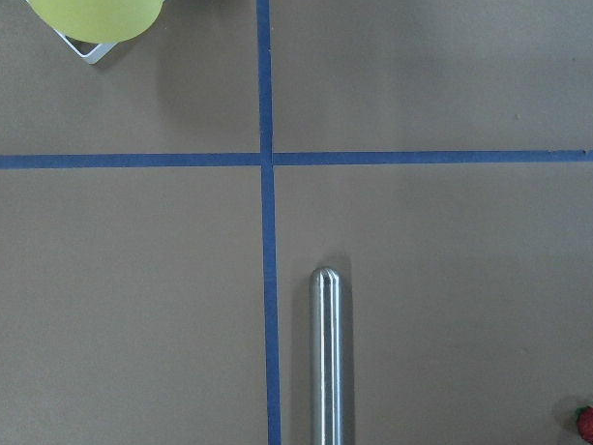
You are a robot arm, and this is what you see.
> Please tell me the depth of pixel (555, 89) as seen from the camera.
0.374 m
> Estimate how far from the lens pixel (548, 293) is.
0.371 m
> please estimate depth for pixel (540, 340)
0.369 m
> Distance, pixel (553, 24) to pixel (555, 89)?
0.055 m
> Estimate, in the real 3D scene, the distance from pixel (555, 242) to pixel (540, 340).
0.082 m
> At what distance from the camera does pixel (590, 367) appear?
0.373 m
